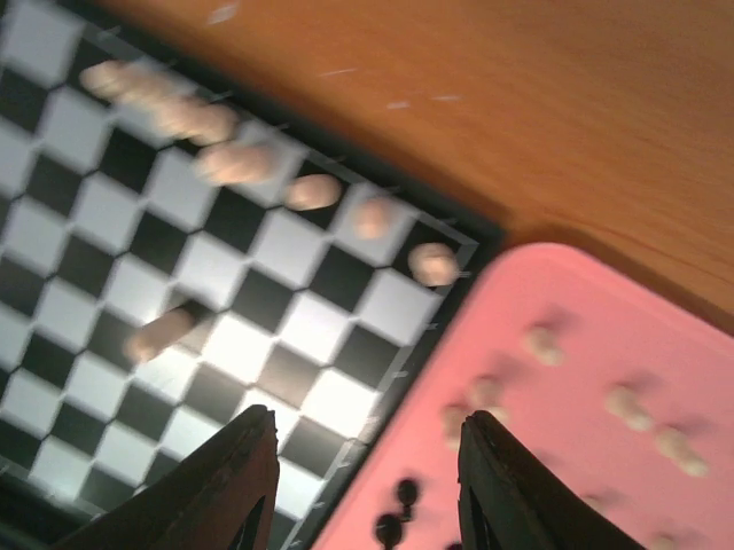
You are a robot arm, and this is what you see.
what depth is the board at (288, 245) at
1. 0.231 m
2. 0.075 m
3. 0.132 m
1. 0.231 m
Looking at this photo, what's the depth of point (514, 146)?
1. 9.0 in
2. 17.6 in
1. 9.0 in
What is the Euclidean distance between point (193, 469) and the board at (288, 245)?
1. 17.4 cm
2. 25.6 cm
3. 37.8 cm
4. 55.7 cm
1. 17.4 cm
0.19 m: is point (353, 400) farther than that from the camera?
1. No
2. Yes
2. Yes
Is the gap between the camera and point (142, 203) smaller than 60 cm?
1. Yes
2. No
1. Yes
